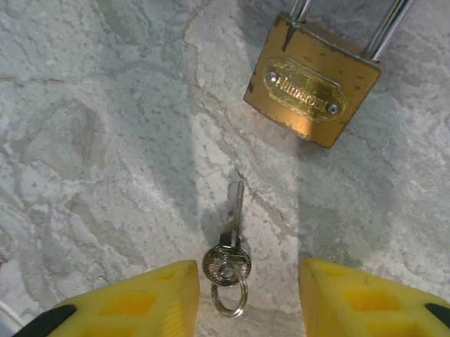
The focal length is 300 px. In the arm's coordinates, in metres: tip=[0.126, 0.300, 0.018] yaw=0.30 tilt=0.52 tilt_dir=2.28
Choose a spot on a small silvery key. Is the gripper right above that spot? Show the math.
Small silvery key: pixel (226, 263)
Going straight down, the gripper lands at: (252, 269)
Gap right in the picture ≈ -0.009 m
Gap up in the picture ≈ 0.003 m
Picture right, in the arm's axes = (cos(yaw), sin(yaw)) = (cos(0.30), sin(0.30)) = (0.955, 0.296)
Picture up, in the arm's axes = (-sin(yaw), cos(yaw)) = (-0.296, 0.955)
Move = gap right × picture right + gap up × picture up = -0.009 × (0.955, 0.296) + 0.003 × (-0.296, 0.955) = (-0.009, 0.000) m
Target = tip + move = (0.126, 0.300) + (-0.009, 0.000) = (0.117, 0.300) m
Length of the move = √((-0.009)² + 0.000²) = 0.009 m
Lined up (within 0.02 m)? 0.009 < 0.02, so yes
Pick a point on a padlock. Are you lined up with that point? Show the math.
Padlock: pixel (312, 78)
Going straight down, the gripper lands at: (252, 269)
Gap right in the picture ≈ 0.020 m
Gap up in the picture ≈ 0.055 m
Picture right, in the arm's axes = (cos(yaw), sin(yaw)) = (cos(0.30), sin(0.30)) = (0.955, 0.296)
Picture up, in the arm's axes = (-sin(yaw), cos(yaw)) = (-0.296, 0.955)
Move = gap right × picture right + gap up × picture up = 0.020 × (0.955, 0.296) + 0.055 × (-0.296, 0.955) = (0.003, 0.058) m
Target = tip + move = (0.126, 0.300) + (0.003, 0.058) = (0.129, 0.358) m
Length of the move = √(0.003² + 0.058²) = 0.058 m
Lined up (within 0.02 m)? 0.058 ≥ 0.02, so no
